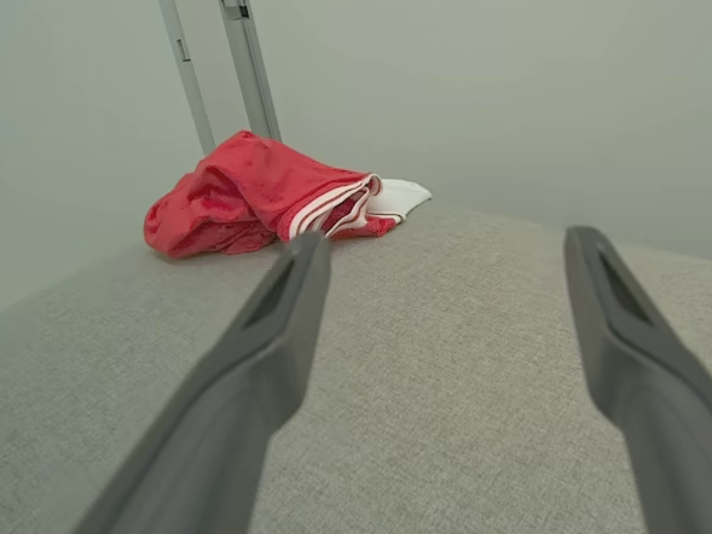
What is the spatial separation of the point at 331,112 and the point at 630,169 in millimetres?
488

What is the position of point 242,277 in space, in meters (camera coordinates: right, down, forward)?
(-0.083, 0.007, 0.460)

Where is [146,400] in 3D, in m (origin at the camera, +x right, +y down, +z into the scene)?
(-0.116, 0.074, 0.358)

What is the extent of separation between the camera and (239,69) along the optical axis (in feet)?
3.373

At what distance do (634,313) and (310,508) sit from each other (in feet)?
0.719

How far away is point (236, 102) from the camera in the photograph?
1038 millimetres

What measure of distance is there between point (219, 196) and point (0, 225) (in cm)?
48.4

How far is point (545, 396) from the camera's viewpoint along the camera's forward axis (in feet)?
0.964

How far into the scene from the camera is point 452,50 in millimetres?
755

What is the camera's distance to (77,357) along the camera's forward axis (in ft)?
1.350

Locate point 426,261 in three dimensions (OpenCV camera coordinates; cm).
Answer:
(5.1, -0.4, 43.2)

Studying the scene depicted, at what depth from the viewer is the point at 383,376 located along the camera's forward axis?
0.330 meters

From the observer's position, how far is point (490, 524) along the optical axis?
0.245m

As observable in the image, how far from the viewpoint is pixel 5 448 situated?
1.162ft

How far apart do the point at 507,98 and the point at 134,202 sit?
1.894 ft

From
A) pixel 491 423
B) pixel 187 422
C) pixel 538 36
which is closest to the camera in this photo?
pixel 187 422

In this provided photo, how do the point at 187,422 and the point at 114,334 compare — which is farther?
the point at 114,334

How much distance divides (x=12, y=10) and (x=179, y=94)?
10.04 inches

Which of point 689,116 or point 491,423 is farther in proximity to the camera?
point 689,116

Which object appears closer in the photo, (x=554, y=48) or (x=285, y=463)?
(x=285, y=463)

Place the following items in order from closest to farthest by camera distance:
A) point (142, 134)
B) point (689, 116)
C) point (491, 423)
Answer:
point (491, 423) → point (689, 116) → point (142, 134)

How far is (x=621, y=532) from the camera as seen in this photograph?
0.752 ft

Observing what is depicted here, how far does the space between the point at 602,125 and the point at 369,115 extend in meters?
0.372
